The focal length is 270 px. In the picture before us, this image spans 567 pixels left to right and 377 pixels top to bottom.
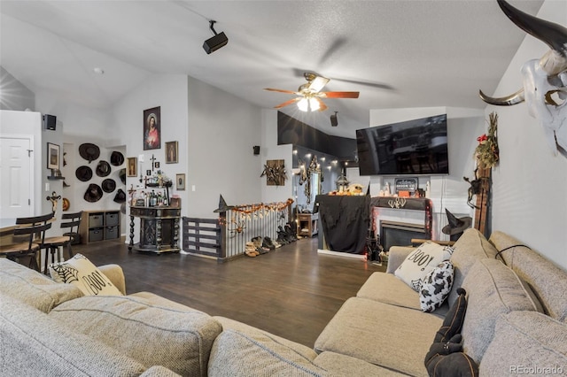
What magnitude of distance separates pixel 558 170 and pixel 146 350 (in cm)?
212

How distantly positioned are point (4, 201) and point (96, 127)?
263 centimetres

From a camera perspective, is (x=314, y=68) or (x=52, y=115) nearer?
(x=314, y=68)

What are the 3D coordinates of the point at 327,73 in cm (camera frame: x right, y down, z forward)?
(58, -152, 358)

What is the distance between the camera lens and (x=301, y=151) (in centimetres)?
761

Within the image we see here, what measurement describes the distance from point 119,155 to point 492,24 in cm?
789

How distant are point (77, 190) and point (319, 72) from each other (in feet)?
21.1

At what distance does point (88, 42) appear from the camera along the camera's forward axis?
15.3 ft

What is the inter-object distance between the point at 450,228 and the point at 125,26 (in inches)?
205

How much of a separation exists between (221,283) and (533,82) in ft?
11.6

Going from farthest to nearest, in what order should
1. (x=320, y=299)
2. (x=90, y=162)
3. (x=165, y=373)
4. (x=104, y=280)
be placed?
1. (x=90, y=162)
2. (x=320, y=299)
3. (x=104, y=280)
4. (x=165, y=373)

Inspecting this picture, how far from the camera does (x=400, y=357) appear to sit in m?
1.32

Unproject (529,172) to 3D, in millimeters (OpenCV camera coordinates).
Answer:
(1780, -119, 1972)

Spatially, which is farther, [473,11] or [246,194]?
[246,194]

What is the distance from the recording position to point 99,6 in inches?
130

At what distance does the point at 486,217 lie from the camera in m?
3.29

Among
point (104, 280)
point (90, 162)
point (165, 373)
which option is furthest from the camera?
point (90, 162)

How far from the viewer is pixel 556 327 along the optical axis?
2.75 ft

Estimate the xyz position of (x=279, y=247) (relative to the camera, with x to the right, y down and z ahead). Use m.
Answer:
(-0.09, 1.28, 5.92)

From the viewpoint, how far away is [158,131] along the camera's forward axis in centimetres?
576

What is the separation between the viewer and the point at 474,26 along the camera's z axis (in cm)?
199

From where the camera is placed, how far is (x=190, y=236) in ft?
17.3

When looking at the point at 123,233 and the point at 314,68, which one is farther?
the point at 123,233
